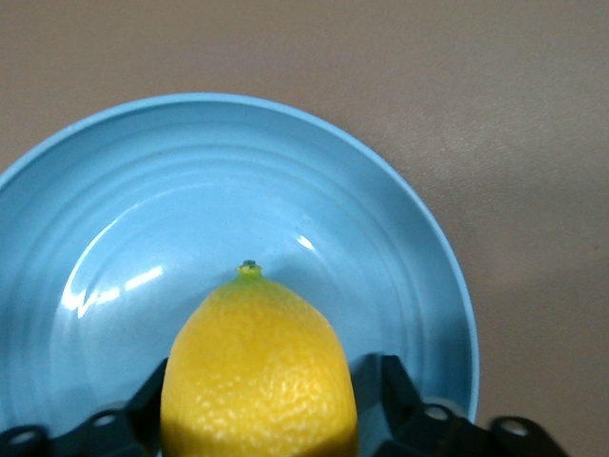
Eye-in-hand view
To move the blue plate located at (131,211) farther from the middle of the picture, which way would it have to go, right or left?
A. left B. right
A. left
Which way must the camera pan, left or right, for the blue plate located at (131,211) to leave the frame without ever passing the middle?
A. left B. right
B. right
